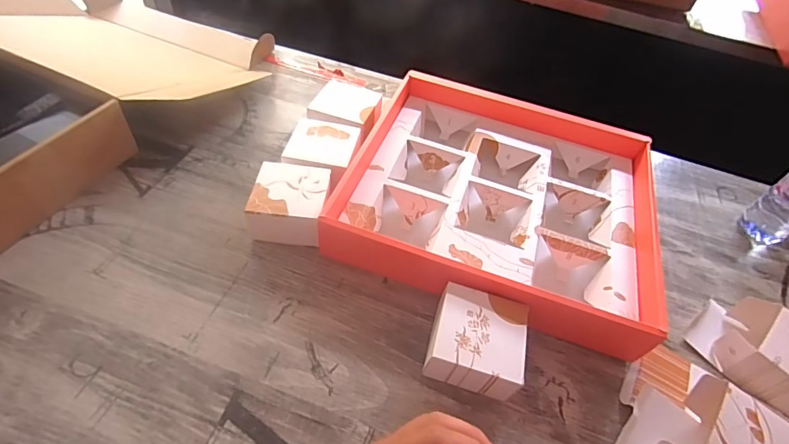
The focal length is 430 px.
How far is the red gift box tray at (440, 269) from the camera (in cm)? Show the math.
Opposite edges: (316, 218), (668, 335)
Real span ≈ 48.7 cm
Apparent span = √((668 - 316)² + (335 - 218)²) = 371 px
Distance from the camera = focal length × real span / apparent span = 430 × 48.7 / 371 = 56.4 cm
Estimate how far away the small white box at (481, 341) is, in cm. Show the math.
Opposite edges: (430, 333), (525, 362)
Real span ≈ 10.1 cm
Apparent span = √((525 - 430)² + (362 - 333)²) = 99 px
Distance from the camera = focal length × real span / apparent span = 430 × 10.1 / 99 = 43.9 cm
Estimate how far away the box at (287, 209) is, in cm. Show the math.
Opposite edges: (248, 198), (322, 208)
Real span ≈ 9.0 cm
Apparent span = √((322 - 248)² + (208 - 198)²) = 75 px
Distance from the camera = focal length × real span / apparent span = 430 × 9.0 / 75 = 51.6 cm
